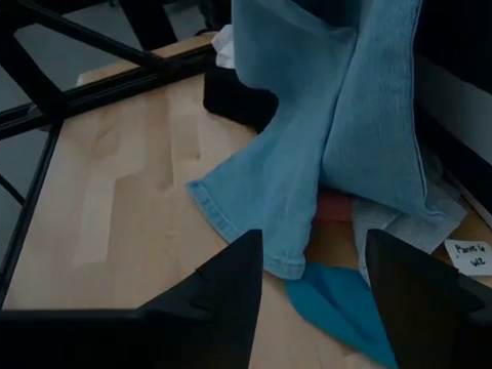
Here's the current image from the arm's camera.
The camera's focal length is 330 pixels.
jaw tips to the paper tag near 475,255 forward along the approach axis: 168 mm
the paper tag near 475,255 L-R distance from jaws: 168 mm right
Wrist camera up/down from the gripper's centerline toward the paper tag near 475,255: down
